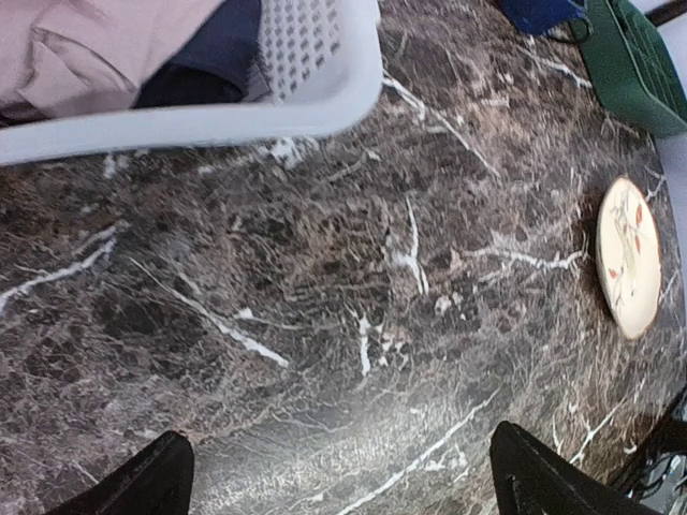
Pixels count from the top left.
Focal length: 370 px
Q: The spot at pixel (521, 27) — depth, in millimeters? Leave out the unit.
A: 346
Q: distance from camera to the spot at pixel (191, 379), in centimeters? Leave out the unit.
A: 20.3
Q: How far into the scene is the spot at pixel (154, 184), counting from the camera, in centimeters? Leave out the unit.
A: 20.6
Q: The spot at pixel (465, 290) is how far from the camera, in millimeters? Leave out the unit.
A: 277
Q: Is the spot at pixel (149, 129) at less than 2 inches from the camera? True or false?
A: false
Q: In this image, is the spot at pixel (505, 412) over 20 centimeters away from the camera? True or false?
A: true
